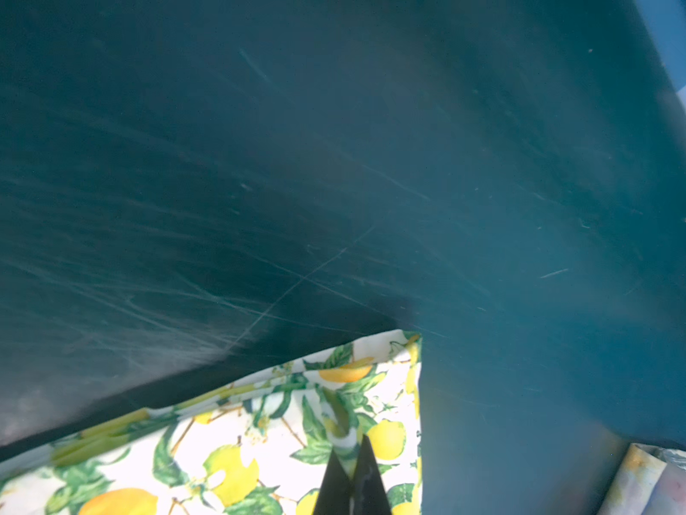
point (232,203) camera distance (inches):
4.0
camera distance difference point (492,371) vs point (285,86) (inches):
2.7
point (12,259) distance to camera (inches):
3.3
